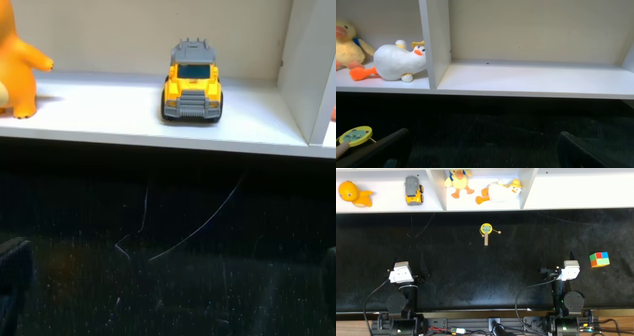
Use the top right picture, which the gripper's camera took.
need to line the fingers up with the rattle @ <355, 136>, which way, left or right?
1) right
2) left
2)
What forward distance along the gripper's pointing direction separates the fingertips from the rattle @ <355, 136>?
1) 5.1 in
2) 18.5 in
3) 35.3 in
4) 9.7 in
1)
